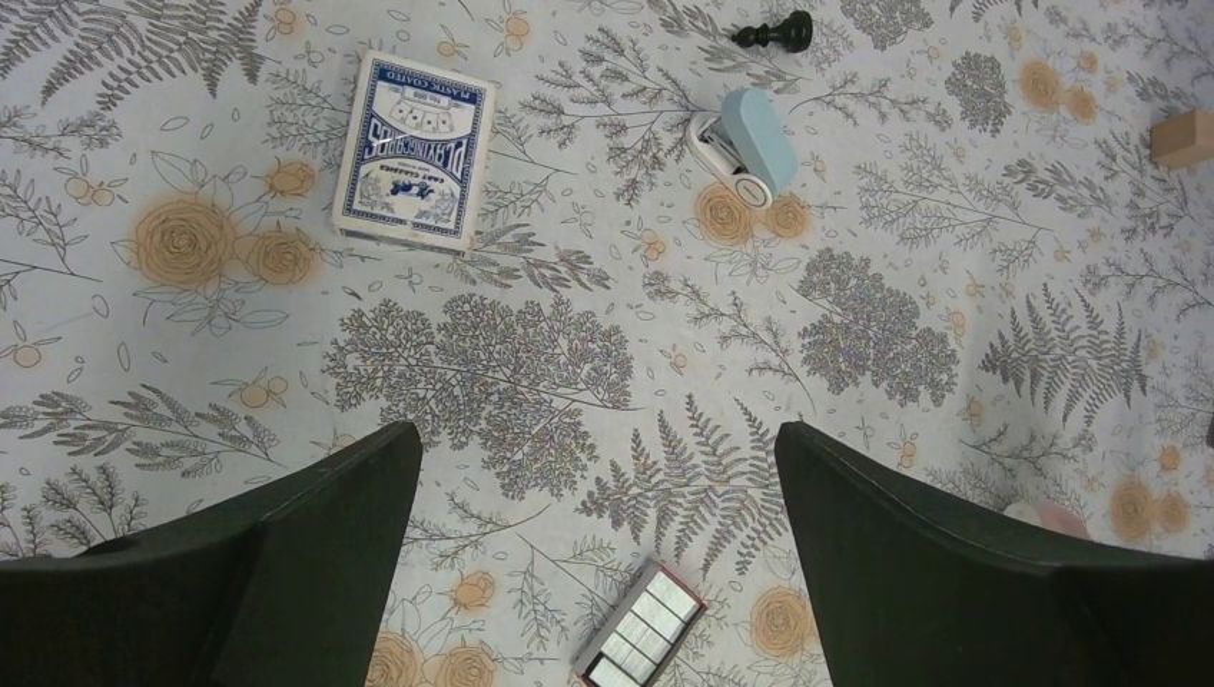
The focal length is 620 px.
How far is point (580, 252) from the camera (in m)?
0.337
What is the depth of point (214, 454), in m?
0.278
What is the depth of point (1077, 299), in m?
0.440
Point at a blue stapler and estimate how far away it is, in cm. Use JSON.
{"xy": [739, 143], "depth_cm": 33.2}
